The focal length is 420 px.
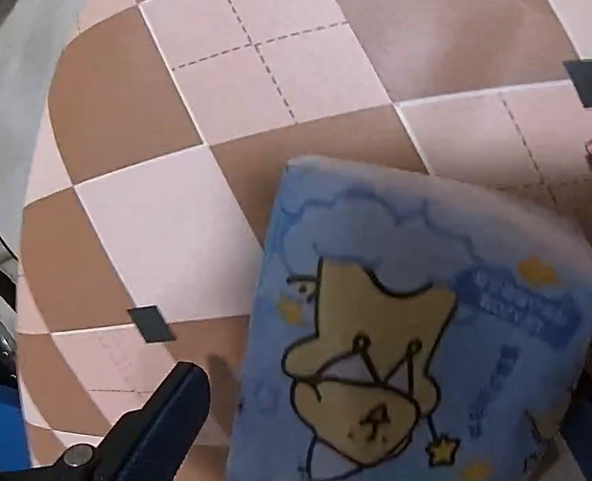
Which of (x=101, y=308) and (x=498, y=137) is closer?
(x=498, y=137)

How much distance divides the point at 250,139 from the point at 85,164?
0.204ft

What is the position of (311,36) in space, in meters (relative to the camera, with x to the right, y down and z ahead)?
(0.002, -0.051, 0.098)

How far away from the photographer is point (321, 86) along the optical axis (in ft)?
0.328

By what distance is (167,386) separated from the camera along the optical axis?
102 mm

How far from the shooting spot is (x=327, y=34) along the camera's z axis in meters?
0.096

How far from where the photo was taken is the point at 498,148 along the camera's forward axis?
0.297ft

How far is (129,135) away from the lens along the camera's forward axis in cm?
11.9

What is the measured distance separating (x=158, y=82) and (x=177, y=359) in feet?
0.283

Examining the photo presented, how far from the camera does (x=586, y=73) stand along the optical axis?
0.259 ft

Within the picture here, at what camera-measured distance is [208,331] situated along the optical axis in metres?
0.126

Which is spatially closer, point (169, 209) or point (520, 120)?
point (520, 120)

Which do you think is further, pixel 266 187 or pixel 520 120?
pixel 266 187

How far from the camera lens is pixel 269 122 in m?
0.106

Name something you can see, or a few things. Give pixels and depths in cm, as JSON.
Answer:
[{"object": "cartoon bear", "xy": [409, 361], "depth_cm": 7.2}]

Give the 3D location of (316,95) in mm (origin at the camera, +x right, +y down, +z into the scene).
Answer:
(4, -36, 101)

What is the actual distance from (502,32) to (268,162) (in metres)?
0.067

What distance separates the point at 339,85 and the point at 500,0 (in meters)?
0.046
